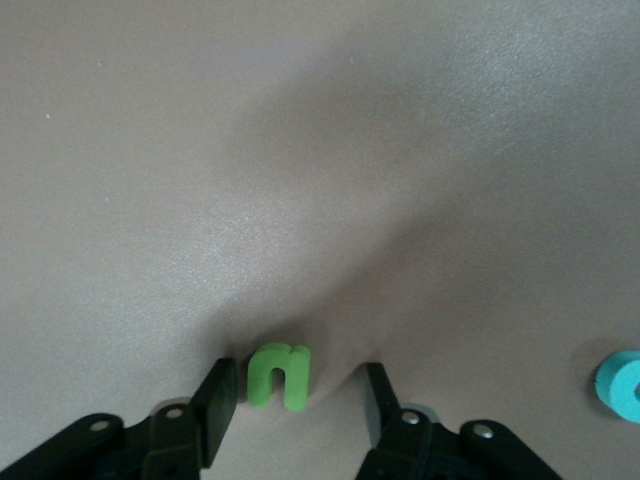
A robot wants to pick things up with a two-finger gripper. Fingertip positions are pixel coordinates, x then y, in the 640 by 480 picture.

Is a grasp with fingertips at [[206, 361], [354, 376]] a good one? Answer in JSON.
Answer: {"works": true}

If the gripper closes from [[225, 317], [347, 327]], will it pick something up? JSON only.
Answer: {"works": false, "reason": "misses"}

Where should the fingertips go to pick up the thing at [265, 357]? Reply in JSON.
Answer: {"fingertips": [[220, 369], [338, 377]]}

